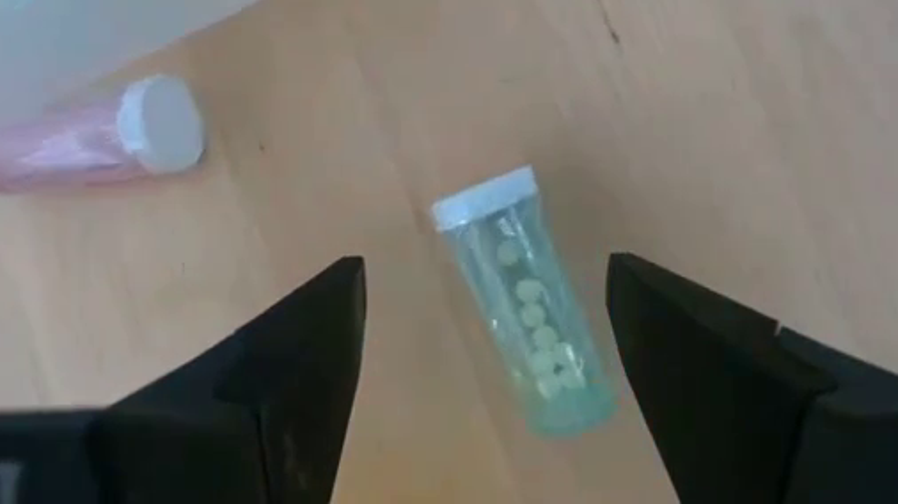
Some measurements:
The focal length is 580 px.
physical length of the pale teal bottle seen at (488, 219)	6cm
